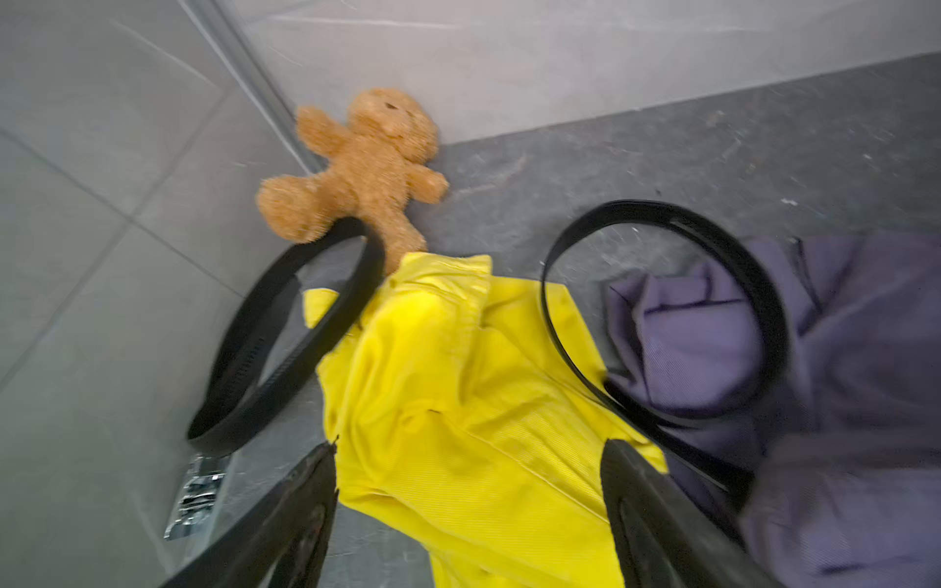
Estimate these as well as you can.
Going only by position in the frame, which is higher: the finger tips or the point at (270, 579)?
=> the finger tips
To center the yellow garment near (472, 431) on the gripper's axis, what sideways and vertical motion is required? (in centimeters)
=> right 0.2 / down 13.4
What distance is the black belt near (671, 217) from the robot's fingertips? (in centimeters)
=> 39.9
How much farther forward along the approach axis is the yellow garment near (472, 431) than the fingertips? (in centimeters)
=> 12.3
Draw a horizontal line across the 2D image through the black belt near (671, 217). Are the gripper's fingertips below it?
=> yes
